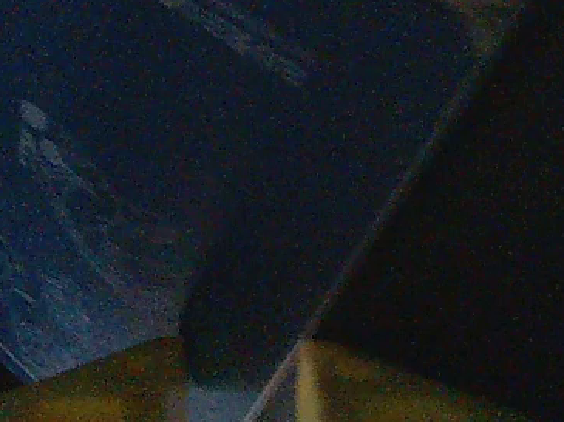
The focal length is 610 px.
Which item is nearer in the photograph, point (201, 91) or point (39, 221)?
point (201, 91)

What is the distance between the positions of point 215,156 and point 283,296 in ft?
0.070

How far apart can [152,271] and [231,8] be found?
4.8 centimetres

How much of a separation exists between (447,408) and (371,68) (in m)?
0.041

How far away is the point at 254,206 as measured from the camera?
0.248ft

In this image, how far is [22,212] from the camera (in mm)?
107

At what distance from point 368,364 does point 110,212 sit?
0.142 feet

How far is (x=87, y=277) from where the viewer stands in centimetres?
10.7

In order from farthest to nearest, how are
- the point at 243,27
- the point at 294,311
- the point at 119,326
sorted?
1. the point at 119,326
2. the point at 294,311
3. the point at 243,27

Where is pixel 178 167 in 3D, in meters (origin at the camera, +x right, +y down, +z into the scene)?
(-0.014, -0.006, 0.078)

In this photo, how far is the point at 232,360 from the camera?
0.097 m

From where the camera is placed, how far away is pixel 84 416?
7.3 cm

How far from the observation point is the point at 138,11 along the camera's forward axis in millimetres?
67

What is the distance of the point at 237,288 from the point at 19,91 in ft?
0.144

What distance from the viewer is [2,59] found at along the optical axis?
8.6 centimetres

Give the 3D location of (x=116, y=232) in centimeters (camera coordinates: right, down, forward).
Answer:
(-2.6, 0.3, 9.4)

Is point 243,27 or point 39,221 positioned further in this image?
point 39,221

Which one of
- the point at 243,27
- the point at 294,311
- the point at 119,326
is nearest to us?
the point at 243,27

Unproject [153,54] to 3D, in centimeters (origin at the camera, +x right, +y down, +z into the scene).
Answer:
(-1.5, -1.9, 7.0)

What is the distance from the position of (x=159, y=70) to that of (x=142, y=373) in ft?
0.128

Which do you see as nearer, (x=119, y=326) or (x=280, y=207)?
(x=280, y=207)

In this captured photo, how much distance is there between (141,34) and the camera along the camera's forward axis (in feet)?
0.228

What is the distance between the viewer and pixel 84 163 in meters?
0.089
